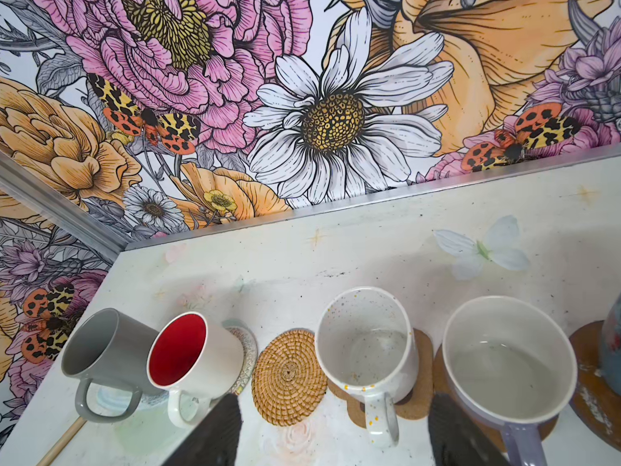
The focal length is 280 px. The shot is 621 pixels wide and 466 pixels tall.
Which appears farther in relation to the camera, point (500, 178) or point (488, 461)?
point (500, 178)

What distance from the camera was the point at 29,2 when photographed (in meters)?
0.389

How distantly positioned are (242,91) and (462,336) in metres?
0.403

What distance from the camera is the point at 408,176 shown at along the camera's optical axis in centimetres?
48.0

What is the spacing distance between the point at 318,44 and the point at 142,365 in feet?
1.465

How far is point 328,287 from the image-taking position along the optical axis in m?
0.413

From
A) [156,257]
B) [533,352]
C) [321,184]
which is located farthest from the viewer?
[156,257]

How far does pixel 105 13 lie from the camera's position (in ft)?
1.246

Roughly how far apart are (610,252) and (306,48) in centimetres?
42.0

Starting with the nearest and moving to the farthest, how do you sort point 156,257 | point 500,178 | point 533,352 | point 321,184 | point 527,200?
point 533,352
point 527,200
point 500,178
point 321,184
point 156,257

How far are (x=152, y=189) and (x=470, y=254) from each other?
0.599 metres

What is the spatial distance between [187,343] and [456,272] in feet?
1.221

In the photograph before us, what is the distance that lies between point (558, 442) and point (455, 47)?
0.396 m

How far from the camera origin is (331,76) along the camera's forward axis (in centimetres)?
38.1

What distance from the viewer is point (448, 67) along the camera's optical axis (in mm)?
347

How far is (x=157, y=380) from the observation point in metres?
0.341

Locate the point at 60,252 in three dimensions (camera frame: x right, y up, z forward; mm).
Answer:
(-551, -42, 673)

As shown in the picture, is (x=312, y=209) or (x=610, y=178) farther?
(x=312, y=209)

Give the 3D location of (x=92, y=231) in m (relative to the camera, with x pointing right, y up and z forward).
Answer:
(-0.514, 0.001, 0.718)

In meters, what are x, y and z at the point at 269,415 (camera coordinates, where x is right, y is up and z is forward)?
(-0.049, -0.209, 0.336)

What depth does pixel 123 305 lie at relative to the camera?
592mm

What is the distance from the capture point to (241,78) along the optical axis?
1.327ft

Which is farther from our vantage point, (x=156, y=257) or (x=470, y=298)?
(x=156, y=257)
